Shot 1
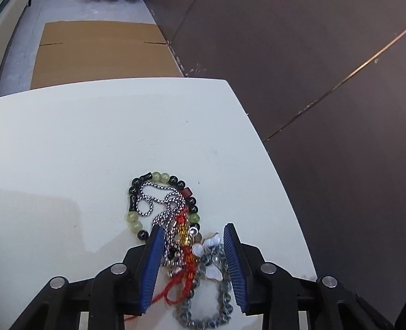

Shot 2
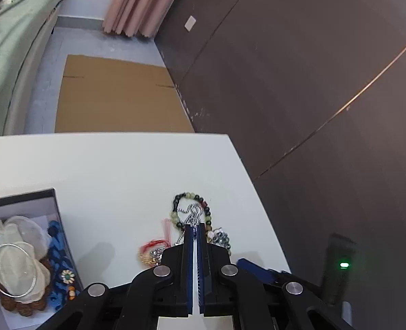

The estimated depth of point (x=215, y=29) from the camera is 95.2 centimetres.
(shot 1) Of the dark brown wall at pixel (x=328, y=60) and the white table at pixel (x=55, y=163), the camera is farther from the dark brown wall.
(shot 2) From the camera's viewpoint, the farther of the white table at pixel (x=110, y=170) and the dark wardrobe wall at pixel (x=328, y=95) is the dark wardrobe wall.
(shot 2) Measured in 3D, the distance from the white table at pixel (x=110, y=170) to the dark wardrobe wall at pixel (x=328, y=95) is 65.5 centimetres.
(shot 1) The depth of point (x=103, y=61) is 76.5 centimetres.
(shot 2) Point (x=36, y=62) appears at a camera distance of 60.4 centimetres.
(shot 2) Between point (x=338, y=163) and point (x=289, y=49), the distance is 45.2 centimetres.
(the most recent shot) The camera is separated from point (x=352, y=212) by 50.9 centimetres.
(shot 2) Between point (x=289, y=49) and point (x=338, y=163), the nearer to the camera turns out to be point (x=338, y=163).
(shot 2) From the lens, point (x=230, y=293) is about 6.7 centimetres away.
